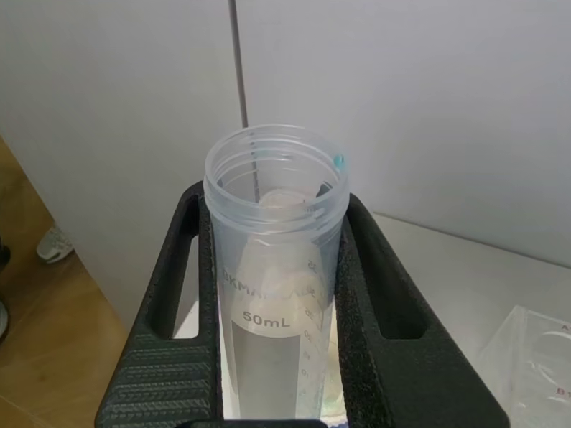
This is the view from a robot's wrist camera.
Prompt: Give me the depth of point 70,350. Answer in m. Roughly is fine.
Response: about 1.16 meters

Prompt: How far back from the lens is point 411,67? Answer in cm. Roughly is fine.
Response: about 29 centimeters

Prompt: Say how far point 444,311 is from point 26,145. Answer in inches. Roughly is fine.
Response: about 23 inches

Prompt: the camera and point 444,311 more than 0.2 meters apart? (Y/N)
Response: Y

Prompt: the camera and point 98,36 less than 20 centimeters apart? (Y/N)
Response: N

